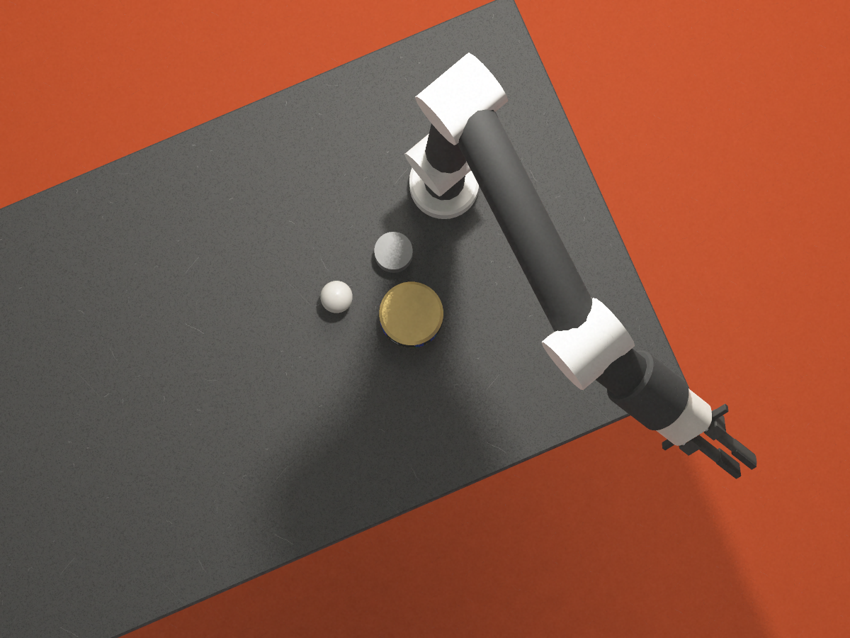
If you measured straight from the can near [411, 315] to the ball near [336, 296] with a ruler, what would you get?
Answer: 0.10 m.
Where along the depth axis is the ball near [336, 296], counting from the camera?
Answer: 3.38 m.
what's the real distance pixel [666, 395] to pixel [49, 74]
Answer: 1.75 m.
Pixel [537, 71] and pixel [79, 13]: distance?
Answer: 1.14 m.
How far is pixel [437, 305] located from the cap near [393, 252]?
Answer: 0.09 m.
